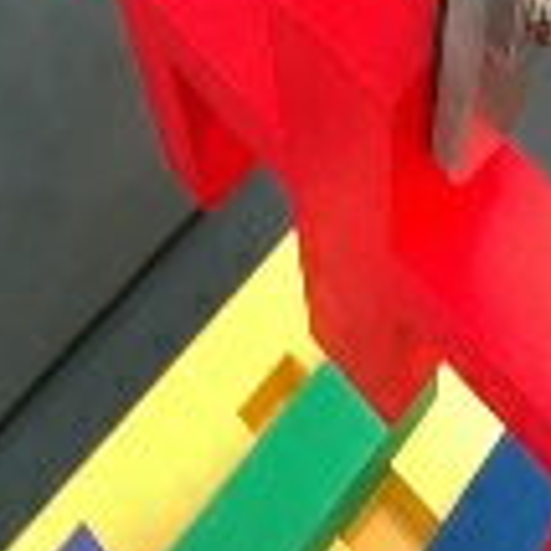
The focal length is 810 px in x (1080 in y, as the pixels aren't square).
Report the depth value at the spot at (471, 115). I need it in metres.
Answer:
Somewhere near 0.132 m.
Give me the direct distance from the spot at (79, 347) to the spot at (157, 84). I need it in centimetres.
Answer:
That's roughly 24.8 cm.
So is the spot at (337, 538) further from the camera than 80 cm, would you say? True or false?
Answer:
False.
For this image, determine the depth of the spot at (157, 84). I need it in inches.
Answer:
Somewhere near 9.0 in.
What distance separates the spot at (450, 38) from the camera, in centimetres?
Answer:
The spot at (450, 38) sits about 12.5 cm away.
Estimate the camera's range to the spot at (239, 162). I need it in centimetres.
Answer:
Estimated at 25.5 cm.
